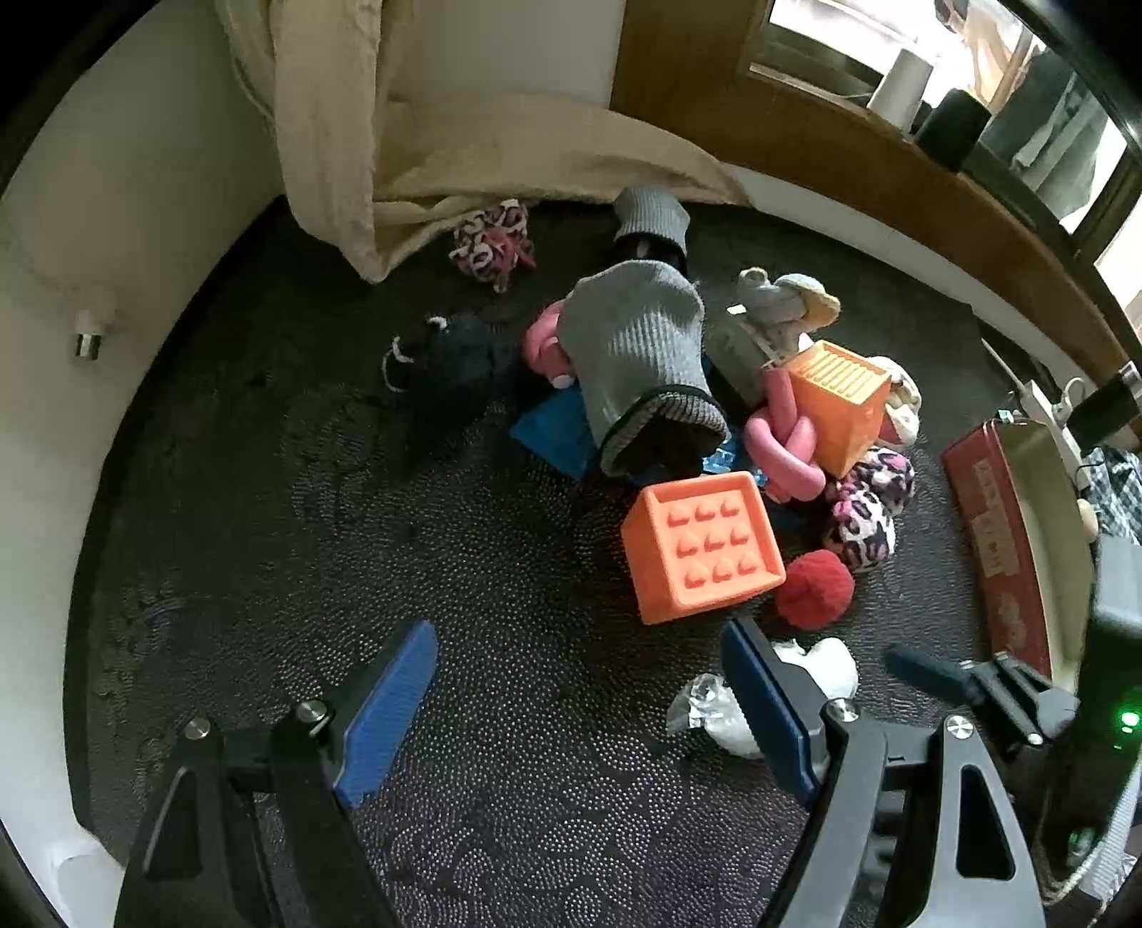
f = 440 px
[request] If the left half of the photo were blacked out, could you still see the red ball located at (814, 597)?
[reply] yes
[request] Which side of the image centre is crowded by the red ball located at (814, 597), right or left?
[reply] right
